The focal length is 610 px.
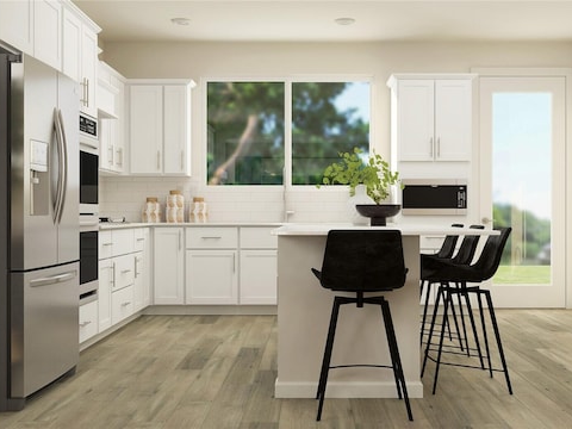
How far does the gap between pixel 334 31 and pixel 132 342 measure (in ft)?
12.1

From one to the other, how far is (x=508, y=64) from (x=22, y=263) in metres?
5.57

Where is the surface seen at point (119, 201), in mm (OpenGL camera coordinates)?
(-1851, 139, -6867)

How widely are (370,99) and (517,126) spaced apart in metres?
1.68

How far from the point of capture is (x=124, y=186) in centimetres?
687

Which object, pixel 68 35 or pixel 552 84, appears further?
pixel 552 84

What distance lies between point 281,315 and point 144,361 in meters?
1.38

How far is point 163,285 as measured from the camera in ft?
20.6

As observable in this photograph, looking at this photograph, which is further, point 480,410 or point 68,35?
point 68,35

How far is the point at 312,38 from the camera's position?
6650 millimetres

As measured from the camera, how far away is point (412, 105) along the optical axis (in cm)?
639

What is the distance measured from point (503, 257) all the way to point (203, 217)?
11.1ft

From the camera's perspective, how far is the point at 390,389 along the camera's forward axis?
134 inches

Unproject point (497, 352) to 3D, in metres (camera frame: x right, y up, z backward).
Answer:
(1.58, -1.03, -4.49)

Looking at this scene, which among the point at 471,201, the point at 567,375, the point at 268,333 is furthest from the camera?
the point at 471,201

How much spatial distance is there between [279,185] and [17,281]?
3.99 meters

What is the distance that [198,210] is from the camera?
6.70 meters

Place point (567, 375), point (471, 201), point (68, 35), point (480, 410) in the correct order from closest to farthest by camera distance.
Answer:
point (480, 410), point (567, 375), point (68, 35), point (471, 201)

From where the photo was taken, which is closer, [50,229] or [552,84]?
[50,229]

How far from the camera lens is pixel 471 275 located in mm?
3468

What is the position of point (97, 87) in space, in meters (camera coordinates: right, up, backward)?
(-1.66, 1.11, -5.42)

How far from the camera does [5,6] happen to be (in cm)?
337

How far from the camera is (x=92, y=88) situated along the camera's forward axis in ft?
16.8
